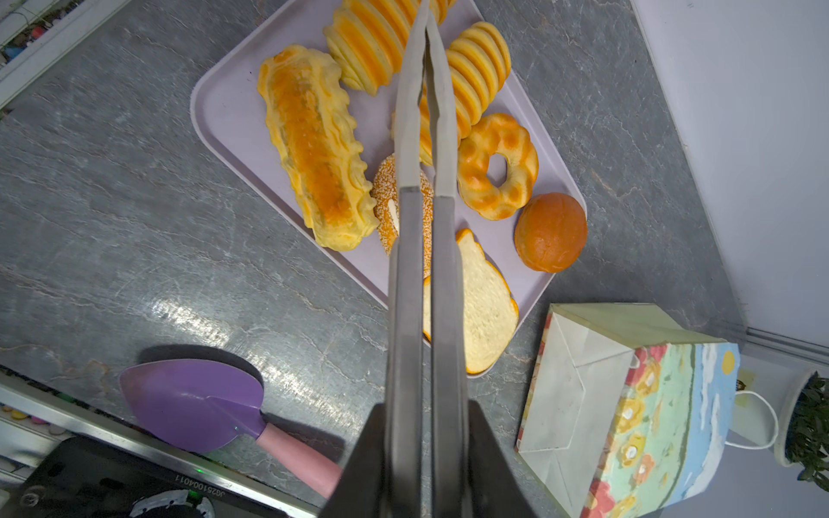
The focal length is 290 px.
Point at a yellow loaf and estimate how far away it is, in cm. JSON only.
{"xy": [309, 121], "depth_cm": 21.1}
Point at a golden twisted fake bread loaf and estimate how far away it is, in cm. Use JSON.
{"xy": [367, 35], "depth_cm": 22.6}
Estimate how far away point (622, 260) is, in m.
0.467
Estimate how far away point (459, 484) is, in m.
0.063
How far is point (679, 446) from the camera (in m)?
0.345
